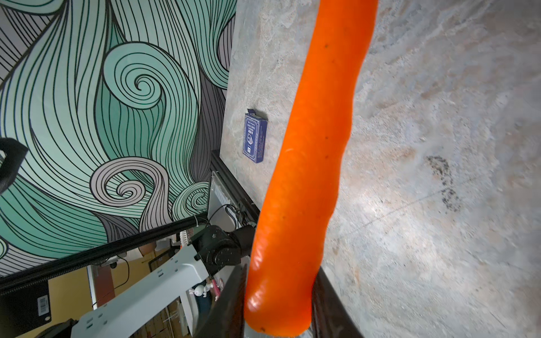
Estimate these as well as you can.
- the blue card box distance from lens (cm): 40.6
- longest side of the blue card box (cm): 9.5
